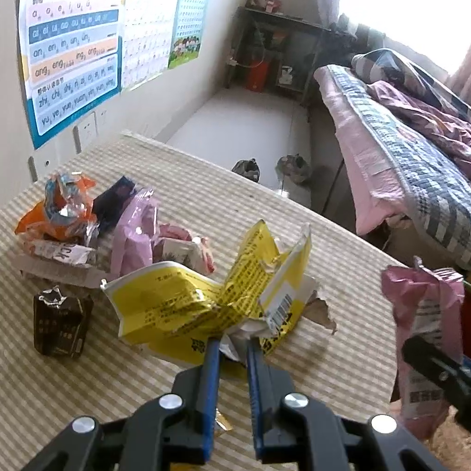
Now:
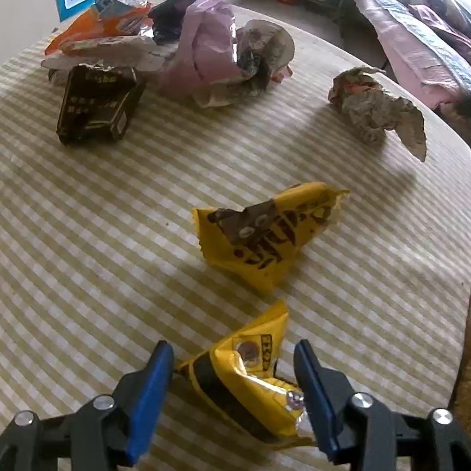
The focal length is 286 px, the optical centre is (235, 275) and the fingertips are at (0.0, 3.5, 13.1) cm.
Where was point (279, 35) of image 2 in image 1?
[190, 254]
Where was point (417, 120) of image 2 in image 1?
[322, 306]
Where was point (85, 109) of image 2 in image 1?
[51, 329]
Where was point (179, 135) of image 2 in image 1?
[122, 350]
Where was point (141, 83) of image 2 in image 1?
[87, 309]
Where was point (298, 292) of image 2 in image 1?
out of view
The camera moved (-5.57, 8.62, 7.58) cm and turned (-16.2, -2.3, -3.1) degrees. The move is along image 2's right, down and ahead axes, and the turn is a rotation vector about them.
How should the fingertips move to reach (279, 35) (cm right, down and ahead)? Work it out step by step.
In image 1: (190, 254)
Lens distortion: too large to triangulate
Depth by eye ≈ 14.7 cm
Right of the camera ≈ 3.1 cm
Down from the camera ≈ -17.0 cm
Offset = (right, down, depth) − fingertips = (3.1, -17.0, 14.7) − (0.0, 3.5, 13.1) = (3.1, -20.5, 1.6) cm
If I closed now, would that point be between the fingertips? no
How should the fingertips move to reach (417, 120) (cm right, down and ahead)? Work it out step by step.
In image 1: (322, 306)
Lens distortion: too large to triangulate
Depth by eye ≈ 16.4 cm
Right of the camera ≈ 14.2 cm
Down from the camera ≈ -12.1 cm
Offset = (right, down, depth) − fingertips = (14.2, -12.1, 16.4) − (0.0, 3.5, 13.1) = (14.2, -15.6, 3.3) cm
If I closed now, would that point be between the fingertips? no
